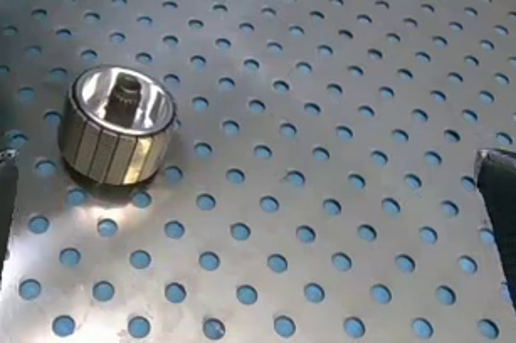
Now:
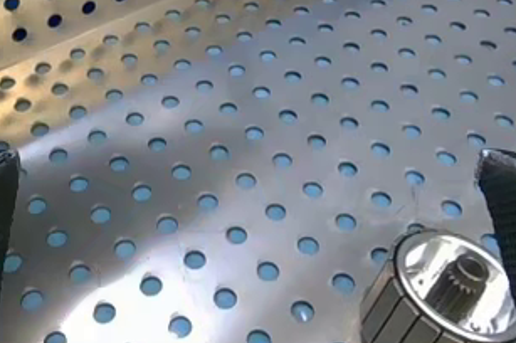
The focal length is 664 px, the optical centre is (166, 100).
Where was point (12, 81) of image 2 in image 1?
out of view
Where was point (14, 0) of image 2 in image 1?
out of view
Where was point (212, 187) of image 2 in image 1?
out of view
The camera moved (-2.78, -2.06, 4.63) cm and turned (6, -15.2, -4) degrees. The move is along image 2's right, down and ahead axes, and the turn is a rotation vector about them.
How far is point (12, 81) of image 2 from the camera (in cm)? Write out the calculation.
Same point in image 1: out of view, so can't triangulate
Depth: about 24.8 cm
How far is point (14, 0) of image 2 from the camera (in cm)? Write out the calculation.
Same point in image 1: out of view, so can't triangulate
Depth: about 24.1 cm
